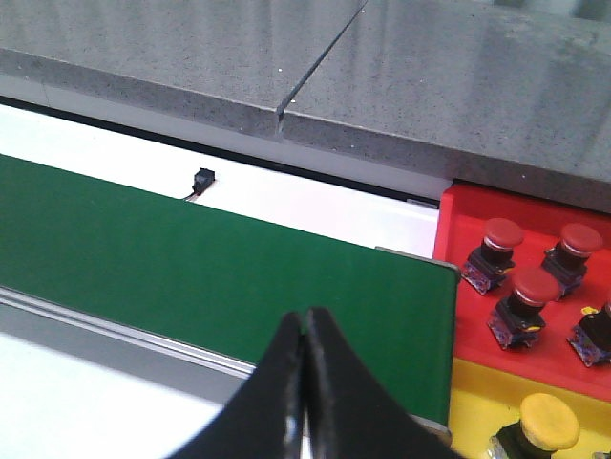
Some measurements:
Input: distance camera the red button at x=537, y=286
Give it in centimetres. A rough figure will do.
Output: 40
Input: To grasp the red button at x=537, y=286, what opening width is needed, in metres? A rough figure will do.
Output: 0.04
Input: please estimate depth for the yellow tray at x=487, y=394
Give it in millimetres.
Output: 403
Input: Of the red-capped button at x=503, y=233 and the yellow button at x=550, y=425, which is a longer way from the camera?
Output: red-capped button
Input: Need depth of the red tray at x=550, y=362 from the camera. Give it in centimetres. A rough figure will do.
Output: 43
